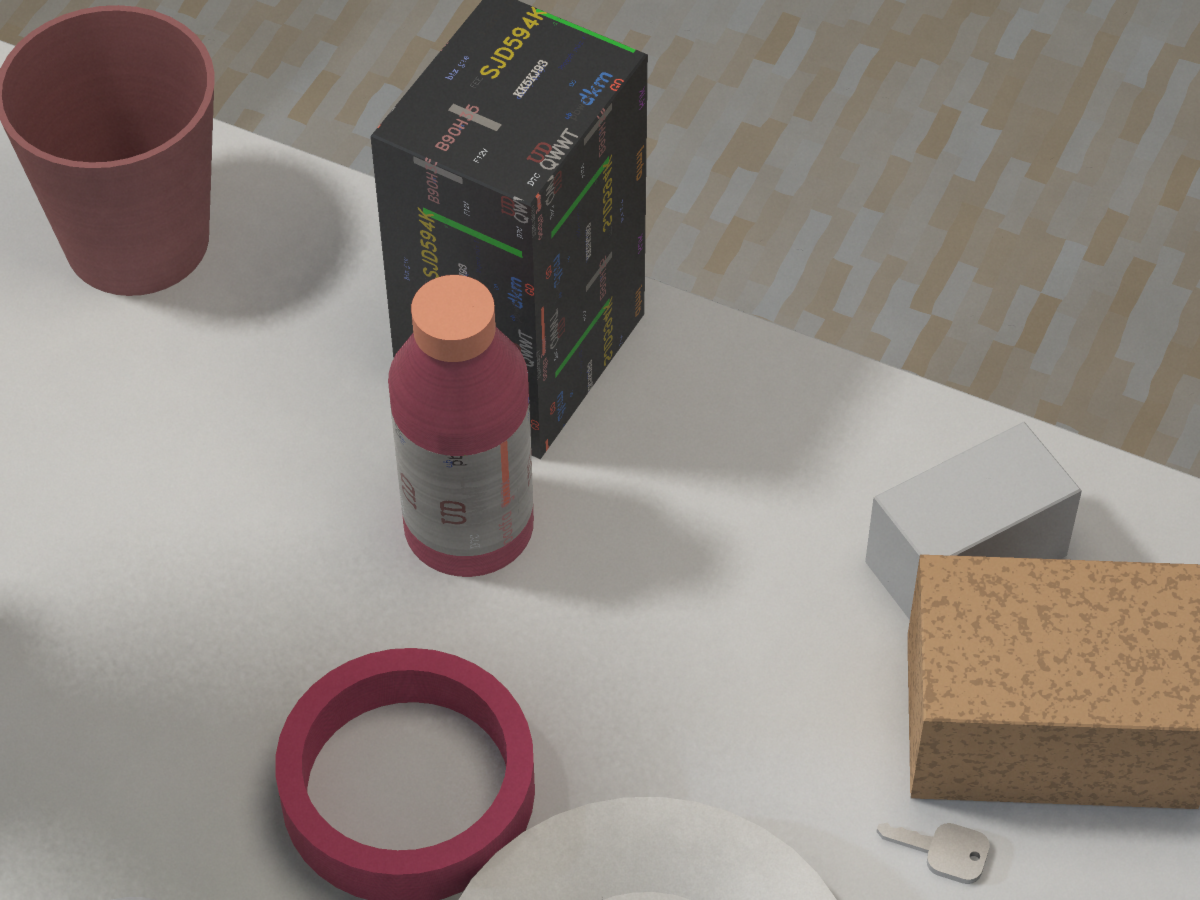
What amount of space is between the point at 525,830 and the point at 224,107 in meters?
1.58

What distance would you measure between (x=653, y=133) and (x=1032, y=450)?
57.18 inches

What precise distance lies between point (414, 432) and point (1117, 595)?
0.27m

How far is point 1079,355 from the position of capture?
239.8cm

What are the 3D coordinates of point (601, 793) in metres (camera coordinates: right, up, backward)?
(0.001, -0.129, -1.088)

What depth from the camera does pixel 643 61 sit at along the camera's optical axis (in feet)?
3.57

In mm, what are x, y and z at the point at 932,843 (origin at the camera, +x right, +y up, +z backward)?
(123, -146, -1071)

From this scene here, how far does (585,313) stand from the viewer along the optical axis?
3.775ft

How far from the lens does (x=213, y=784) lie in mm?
1091

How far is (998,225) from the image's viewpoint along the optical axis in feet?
8.13

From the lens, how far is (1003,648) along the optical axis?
41.54 inches

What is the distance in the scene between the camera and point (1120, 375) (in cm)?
238.6

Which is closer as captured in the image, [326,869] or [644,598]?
[326,869]

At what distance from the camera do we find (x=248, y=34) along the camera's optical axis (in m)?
2.61

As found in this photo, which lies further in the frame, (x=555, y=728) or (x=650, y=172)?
(x=650, y=172)

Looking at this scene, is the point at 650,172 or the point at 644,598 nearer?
the point at 644,598

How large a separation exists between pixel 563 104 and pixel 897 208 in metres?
1.44
